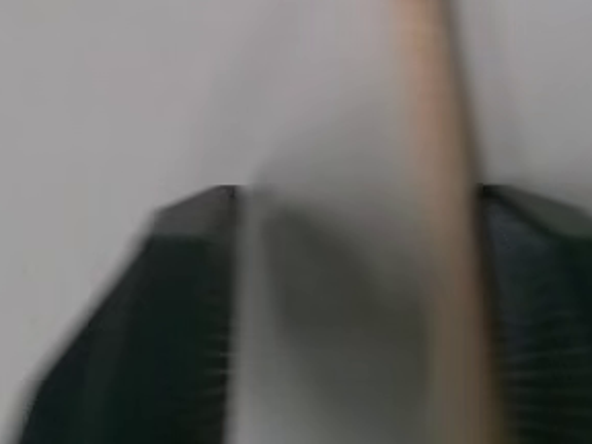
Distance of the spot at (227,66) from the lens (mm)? 111
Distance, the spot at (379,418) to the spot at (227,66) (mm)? 50
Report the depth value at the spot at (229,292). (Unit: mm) 94
